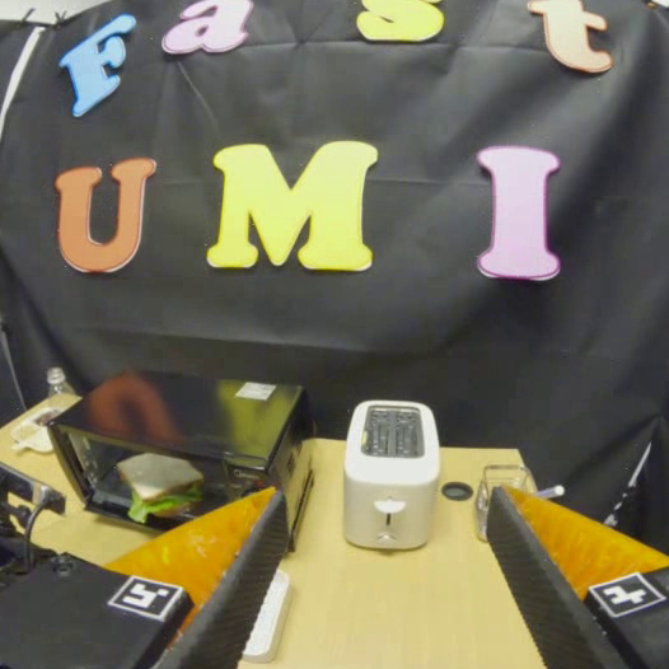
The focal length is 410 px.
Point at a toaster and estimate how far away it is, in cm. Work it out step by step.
Location: (389, 491)
Edge pixels: (345, 475), (439, 475)
Size in the image = 439 − 345 = 94 px
Actual size ≈ 11.1 cm
Depth = focal length × actual size / size in the image = 410 × 11.1 / 94 = 48.4 cm
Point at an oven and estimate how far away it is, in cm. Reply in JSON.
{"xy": [182, 455], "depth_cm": 41.6}
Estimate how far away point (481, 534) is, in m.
0.510
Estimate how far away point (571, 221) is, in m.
0.725
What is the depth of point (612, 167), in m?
0.682
